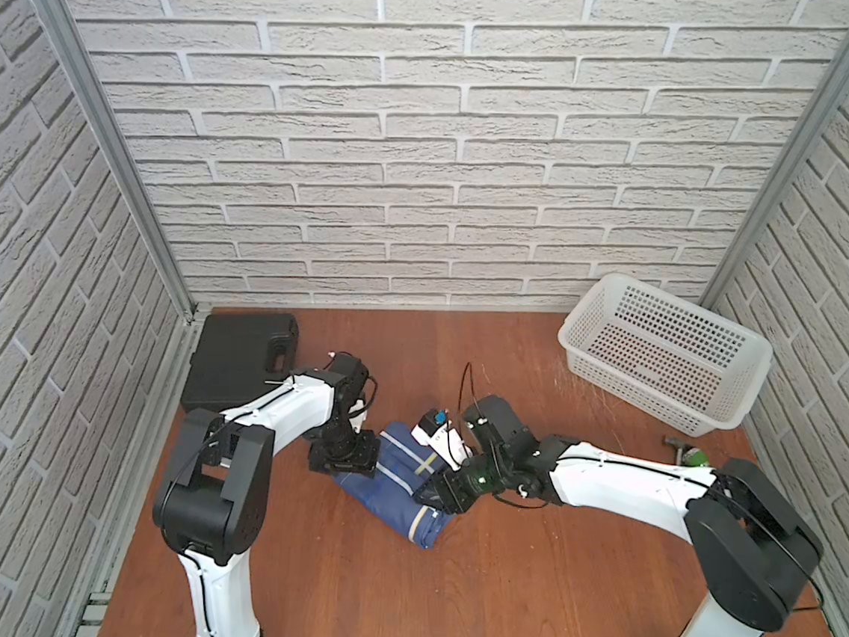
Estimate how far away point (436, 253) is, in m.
1.153
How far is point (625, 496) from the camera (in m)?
0.563
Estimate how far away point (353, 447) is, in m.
0.861
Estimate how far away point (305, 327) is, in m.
1.198
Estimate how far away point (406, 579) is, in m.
0.861
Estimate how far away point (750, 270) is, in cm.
110.9
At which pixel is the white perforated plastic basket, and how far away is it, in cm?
(690, 368), 112.0 cm
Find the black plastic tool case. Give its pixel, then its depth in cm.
(235, 353), 107.1 cm
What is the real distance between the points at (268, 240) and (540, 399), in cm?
64.9
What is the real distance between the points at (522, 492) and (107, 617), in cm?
66.5
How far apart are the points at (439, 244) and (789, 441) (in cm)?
75.8
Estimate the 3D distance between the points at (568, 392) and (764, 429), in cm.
38.1
